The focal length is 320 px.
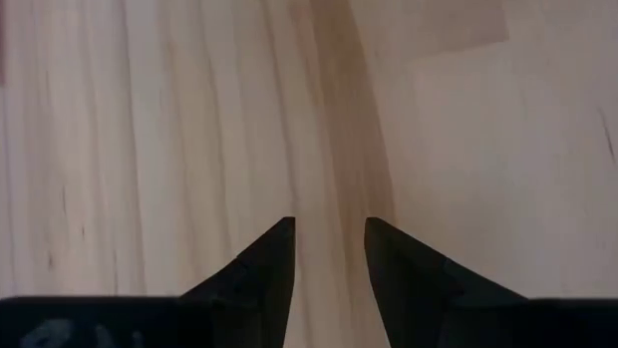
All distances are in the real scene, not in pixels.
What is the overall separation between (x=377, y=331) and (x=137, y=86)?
0.192 metres

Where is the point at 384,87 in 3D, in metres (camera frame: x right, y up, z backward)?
(0.038, 0.044, -0.163)

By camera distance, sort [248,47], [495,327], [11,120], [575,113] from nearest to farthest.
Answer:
[495,327] → [575,113] → [248,47] → [11,120]

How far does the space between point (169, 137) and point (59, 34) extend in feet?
0.356

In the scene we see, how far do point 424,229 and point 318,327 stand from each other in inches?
2.85

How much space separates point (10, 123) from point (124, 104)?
87 millimetres

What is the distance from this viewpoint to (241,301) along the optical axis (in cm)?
5.5

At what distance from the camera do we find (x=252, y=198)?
0.174 m

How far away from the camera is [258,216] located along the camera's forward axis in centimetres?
17.3

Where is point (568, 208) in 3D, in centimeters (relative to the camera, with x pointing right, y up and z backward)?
(11.6, -1.6, -14.4)

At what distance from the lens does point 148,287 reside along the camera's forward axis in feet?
0.602

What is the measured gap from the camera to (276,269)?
71 mm

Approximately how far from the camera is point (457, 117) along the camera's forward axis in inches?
6.12

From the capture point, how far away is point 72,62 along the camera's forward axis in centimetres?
20.3

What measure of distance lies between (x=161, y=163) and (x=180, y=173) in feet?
0.045

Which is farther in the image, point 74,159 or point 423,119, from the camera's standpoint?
point 74,159

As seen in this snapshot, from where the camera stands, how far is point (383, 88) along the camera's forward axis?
16.3cm

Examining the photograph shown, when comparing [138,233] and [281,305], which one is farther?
[138,233]

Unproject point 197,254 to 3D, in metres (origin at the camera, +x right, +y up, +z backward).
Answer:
(-0.062, -0.045, -0.178)

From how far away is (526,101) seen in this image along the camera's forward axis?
15.0 cm

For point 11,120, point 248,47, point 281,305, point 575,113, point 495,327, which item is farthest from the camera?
point 11,120

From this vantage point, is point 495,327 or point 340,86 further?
point 340,86

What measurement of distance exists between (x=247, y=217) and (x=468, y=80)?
0.131m
